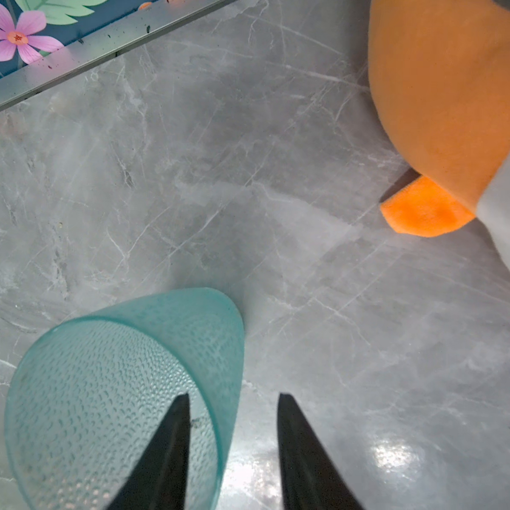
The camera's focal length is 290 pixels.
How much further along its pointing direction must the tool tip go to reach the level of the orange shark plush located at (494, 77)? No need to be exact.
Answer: Roughly 3in.
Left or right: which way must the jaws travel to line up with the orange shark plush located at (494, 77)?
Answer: Right.
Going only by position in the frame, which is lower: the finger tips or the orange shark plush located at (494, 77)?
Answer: The finger tips.
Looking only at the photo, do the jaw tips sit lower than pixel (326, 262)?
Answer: Yes.
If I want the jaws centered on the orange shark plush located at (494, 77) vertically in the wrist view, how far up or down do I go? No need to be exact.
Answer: 4in up.
